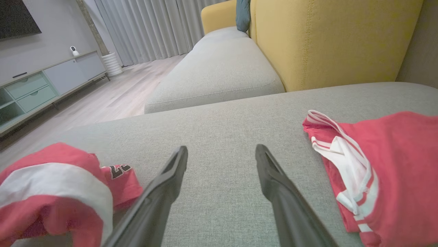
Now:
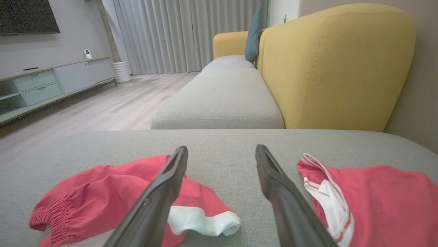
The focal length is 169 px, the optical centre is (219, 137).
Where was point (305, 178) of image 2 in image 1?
[313, 138]
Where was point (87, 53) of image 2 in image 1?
[73, 49]
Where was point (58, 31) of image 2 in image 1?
[39, 31]
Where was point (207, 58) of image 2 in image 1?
[197, 37]
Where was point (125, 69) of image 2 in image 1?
[115, 61]
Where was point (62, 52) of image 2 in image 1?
[48, 53]
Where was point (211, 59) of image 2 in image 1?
[202, 36]
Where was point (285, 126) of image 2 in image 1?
[286, 90]
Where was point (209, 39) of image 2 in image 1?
[197, 16]
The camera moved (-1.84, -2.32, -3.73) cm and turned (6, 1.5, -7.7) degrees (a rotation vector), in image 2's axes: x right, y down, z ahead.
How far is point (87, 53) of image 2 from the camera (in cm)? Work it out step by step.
Match in image 1: (73, 49)
Lens distortion: too large to triangulate
Depth: about 265.1 cm
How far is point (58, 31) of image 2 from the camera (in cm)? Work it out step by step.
Match in image 1: (39, 31)
Lens distortion: too large to triangulate
Depth: about 215.6 cm
